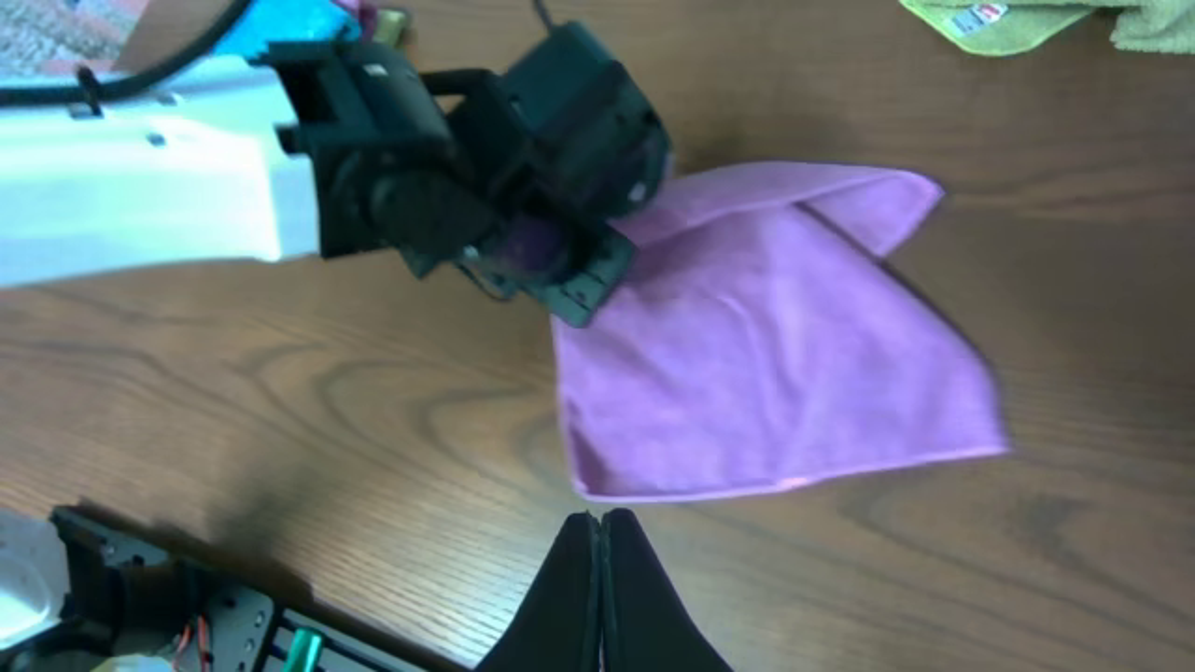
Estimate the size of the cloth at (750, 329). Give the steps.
Physical span ≈ 25.8 cm
Edge pixels: (559, 362), (919, 301)
Apparent span = √((919 − 559)² + (362 − 301)²) = 365 px
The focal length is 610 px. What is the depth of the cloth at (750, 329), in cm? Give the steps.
Distance from the camera = focal length × physical span ÷ apparent span = 610 × 25.8 ÷ 365 = 43.1 cm
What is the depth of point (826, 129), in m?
0.468
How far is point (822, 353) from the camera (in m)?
0.413
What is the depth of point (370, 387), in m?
0.526
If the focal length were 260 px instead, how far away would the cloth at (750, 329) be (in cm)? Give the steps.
Distance from the camera = focal length × physical span ÷ apparent span = 260 × 25.8 ÷ 365 = 18.4 cm
